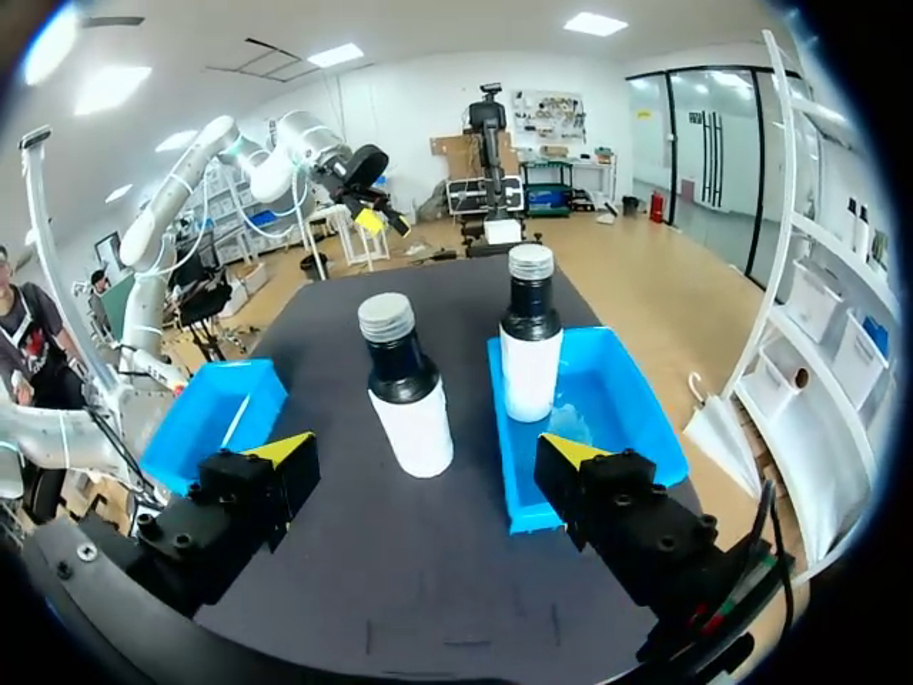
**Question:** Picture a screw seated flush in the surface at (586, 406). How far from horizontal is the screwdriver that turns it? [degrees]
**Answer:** 88

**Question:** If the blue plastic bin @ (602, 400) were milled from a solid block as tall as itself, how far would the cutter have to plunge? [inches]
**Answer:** 3

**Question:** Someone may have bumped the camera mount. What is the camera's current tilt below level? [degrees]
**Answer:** 37

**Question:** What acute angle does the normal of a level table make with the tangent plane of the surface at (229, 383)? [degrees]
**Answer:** 7

